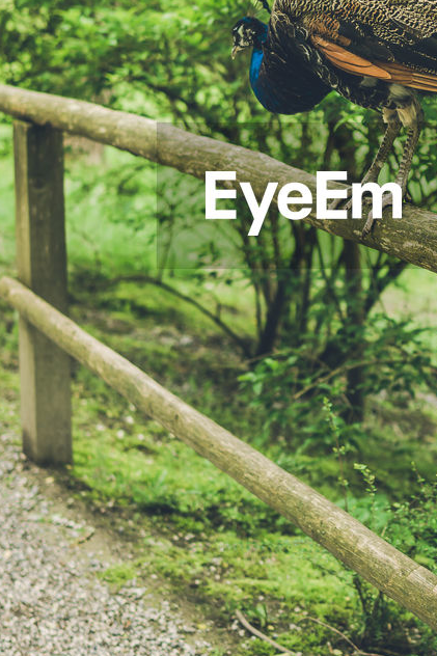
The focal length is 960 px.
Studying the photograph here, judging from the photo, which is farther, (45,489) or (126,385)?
(45,489)

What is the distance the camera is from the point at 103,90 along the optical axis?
15.1 feet

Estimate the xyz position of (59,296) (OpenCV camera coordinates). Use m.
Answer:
(-0.62, -0.13, 3.79)

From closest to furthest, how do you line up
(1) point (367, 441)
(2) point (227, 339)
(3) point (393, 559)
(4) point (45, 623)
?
(3) point (393, 559), (4) point (45, 623), (1) point (367, 441), (2) point (227, 339)

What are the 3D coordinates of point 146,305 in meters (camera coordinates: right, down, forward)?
(-0.46, -0.15, 6.23)

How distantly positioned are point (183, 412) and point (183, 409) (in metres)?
0.01

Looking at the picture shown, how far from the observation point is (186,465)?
411 centimetres

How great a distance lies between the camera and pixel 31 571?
10.6ft

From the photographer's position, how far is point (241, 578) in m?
3.28

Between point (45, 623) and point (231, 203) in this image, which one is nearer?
point (45, 623)

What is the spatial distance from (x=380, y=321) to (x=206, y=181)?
1.64 metres

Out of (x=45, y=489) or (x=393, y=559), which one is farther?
(x=45, y=489)

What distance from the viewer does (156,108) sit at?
191 inches

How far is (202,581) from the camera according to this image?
3245mm

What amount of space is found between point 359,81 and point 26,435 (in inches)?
86.9

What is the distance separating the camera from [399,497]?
3.64 metres

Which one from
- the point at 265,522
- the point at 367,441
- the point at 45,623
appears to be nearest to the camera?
the point at 45,623

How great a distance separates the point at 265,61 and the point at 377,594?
5.34ft

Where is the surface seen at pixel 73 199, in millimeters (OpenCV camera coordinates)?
(-814, -722, 5386)

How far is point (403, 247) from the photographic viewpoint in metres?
2.12

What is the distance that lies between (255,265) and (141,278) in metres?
0.89

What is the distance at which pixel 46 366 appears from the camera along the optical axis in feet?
12.5

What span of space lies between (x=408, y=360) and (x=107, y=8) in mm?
2046
